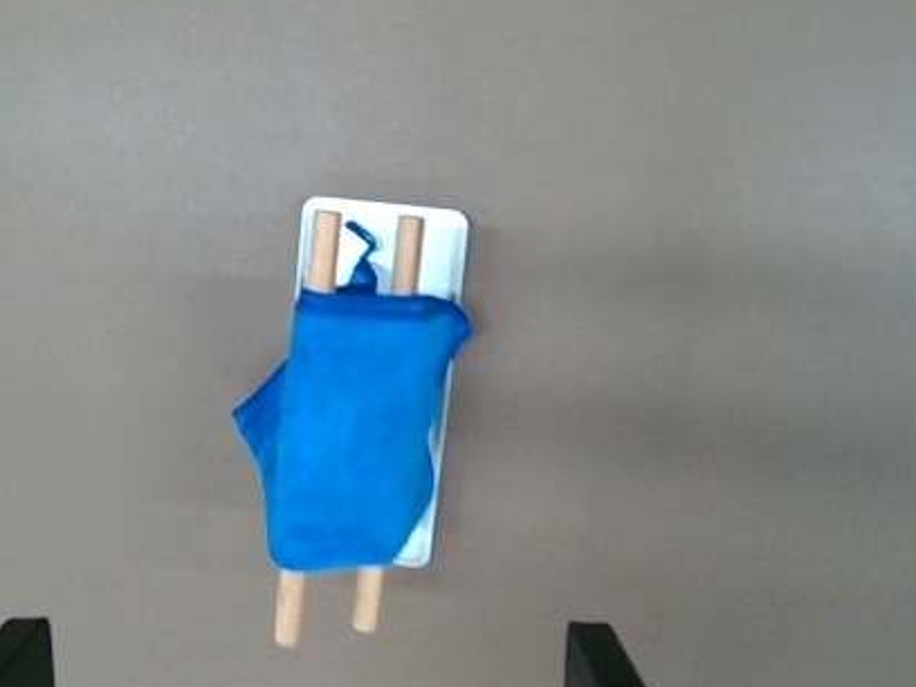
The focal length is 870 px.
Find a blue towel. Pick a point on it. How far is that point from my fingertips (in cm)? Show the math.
Where the fingertips would meet: pixel (309, 675), depth: about 16.4 cm
Blue towel: pixel (335, 427), depth: about 45.7 cm
Ahead = object depth - fingertip depth = 45.7 - 16.4 = 29.3 cm
Right of the fingertips: about -0.5 cm
Down from the fingertips: about -2.0 cm
Straight-line distance = sqrt(ahead^2 + right^2 + down^2) = sqrt(29.3^2 + (-0.5)^2 + (-2.0)^2) = 29.4 cm
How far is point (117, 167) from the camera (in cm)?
57.7
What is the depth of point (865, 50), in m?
0.516
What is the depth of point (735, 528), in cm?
57.1
